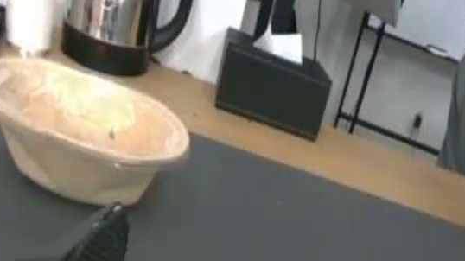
Determine the length of the black tissue box.
A. 19.7 cm
B. 30.5 cm
A. 19.7 cm

Which is the closer of the two, the black tissue box or the shallow beige bowl?
A. the shallow beige bowl
B. the black tissue box
A. the shallow beige bowl

